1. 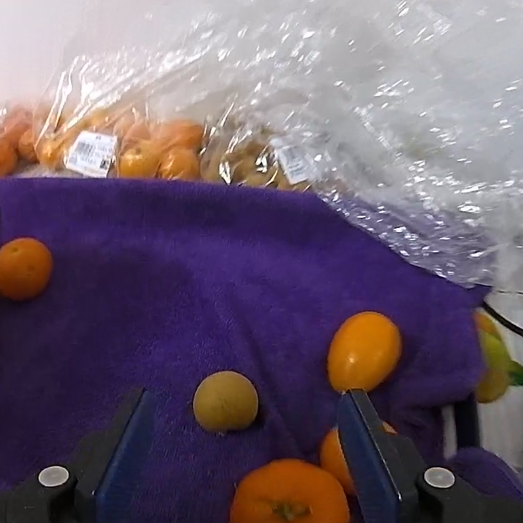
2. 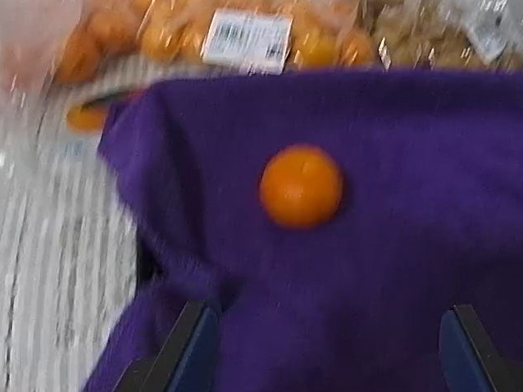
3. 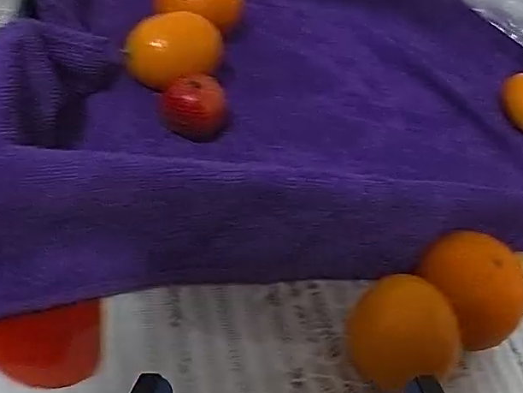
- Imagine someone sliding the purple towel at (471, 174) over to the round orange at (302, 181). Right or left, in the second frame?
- left
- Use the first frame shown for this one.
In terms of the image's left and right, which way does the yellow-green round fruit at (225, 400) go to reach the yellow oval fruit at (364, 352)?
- right
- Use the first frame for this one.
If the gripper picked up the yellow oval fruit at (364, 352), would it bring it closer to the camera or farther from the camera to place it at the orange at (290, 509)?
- closer
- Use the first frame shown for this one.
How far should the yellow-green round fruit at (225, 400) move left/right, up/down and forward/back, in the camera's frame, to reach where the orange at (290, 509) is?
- right 23 millimetres, then down 25 millimetres, then back 47 millimetres
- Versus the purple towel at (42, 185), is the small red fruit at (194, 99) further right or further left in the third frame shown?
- right
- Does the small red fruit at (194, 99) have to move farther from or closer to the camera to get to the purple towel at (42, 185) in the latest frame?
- closer
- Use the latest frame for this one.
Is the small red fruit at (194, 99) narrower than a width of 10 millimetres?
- no
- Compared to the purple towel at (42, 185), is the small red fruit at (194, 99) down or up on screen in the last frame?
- up
